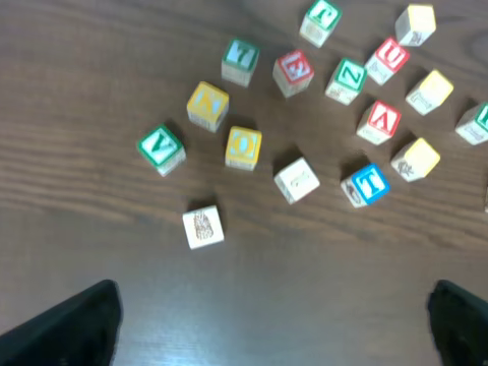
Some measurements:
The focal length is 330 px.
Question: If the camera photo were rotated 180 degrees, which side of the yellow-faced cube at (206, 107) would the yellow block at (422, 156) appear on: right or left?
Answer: Left.

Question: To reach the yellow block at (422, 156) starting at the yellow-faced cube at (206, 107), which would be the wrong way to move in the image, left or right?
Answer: Left.

